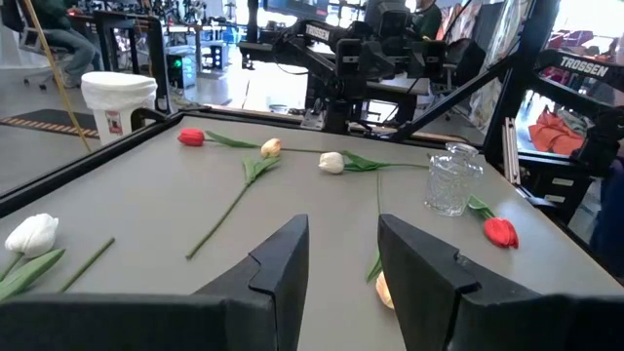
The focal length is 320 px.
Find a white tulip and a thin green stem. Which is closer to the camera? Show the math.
White tulip: at (332, 161), depth ~ 54.3 cm
Thin green stem: at (18, 253), depth ~ 29.6 cm
Compare the depths: 29.6 < 54.3
Closer to the camera: thin green stem
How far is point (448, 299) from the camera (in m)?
0.061
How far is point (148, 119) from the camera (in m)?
0.692
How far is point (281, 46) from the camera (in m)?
0.820
